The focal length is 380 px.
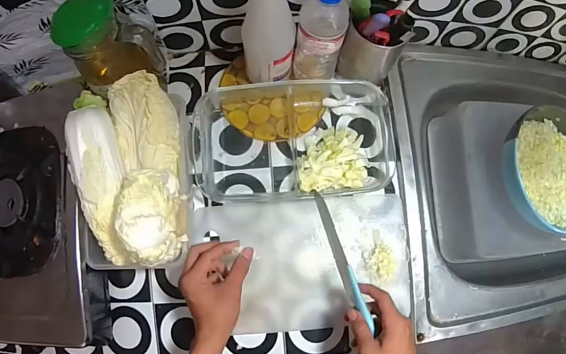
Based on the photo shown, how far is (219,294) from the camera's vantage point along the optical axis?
0.42 meters

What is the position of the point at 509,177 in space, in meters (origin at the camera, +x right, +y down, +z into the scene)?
(0.346, -0.007, 0.507)

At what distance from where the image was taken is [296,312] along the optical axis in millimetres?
540

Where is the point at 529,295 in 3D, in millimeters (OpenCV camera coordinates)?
(441, 199, 544)

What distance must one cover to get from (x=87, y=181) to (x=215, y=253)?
180mm

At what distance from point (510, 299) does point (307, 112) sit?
1.544 feet

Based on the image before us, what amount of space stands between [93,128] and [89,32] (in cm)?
11.7

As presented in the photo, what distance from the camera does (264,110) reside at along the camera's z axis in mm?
595

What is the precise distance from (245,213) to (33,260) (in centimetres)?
32.8

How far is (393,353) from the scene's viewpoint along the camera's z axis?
15.38 inches

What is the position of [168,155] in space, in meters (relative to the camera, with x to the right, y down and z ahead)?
(-0.149, -0.030, 0.477)

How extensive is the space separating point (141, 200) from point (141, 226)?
0.03 meters

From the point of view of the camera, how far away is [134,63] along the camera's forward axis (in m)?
0.46

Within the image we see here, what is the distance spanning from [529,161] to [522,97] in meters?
0.19

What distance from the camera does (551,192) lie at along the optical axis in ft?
1.61

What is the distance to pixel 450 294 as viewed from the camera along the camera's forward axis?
549mm

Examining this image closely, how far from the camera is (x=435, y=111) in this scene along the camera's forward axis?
652mm

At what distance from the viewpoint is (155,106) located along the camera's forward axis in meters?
0.45
